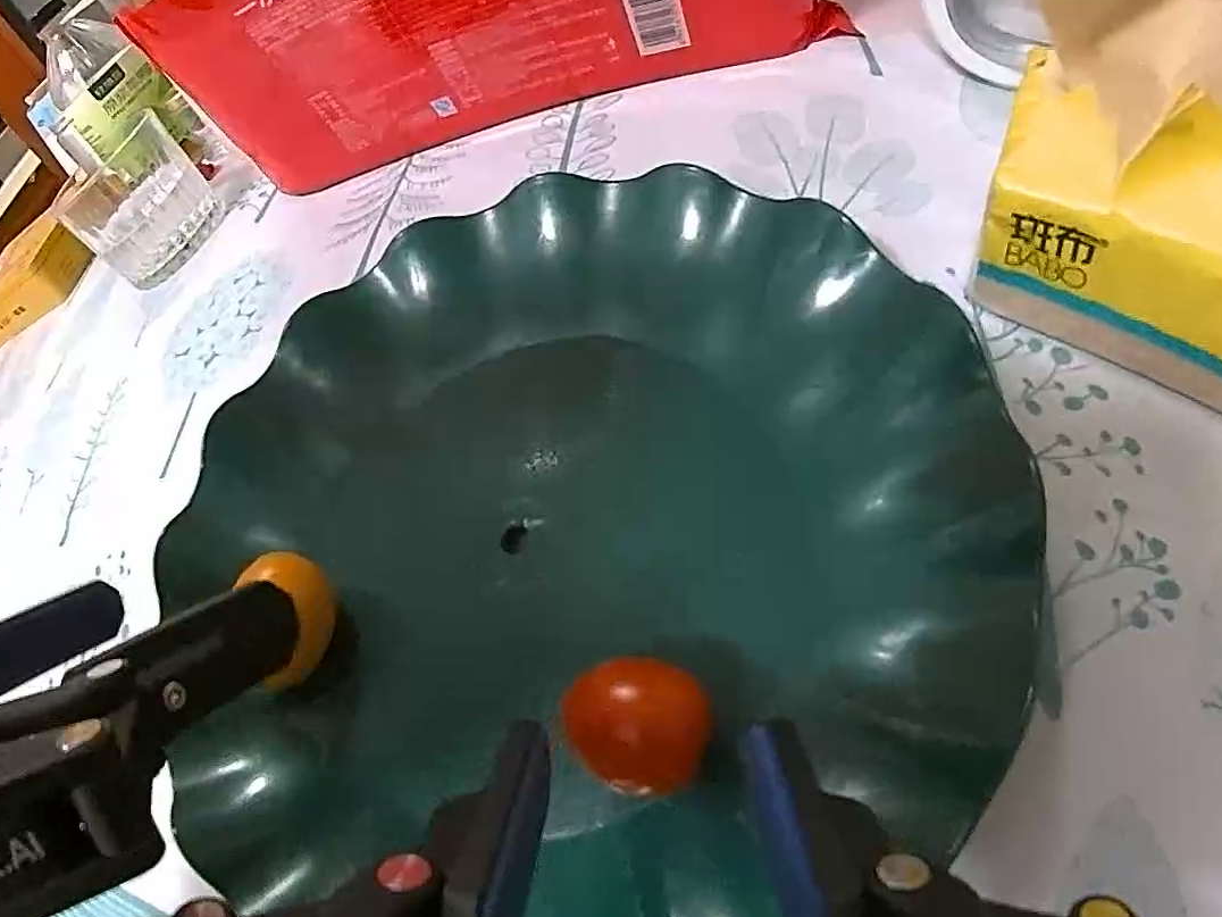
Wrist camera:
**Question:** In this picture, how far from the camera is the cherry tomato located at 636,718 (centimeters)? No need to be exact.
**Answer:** 13 cm from the camera.

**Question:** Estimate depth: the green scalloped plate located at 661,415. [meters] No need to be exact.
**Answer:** Depth: 0.18 m.

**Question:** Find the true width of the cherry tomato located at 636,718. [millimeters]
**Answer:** Probably around 30 mm.

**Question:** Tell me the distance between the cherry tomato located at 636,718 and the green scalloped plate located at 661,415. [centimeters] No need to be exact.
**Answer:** Looks like 8 cm.

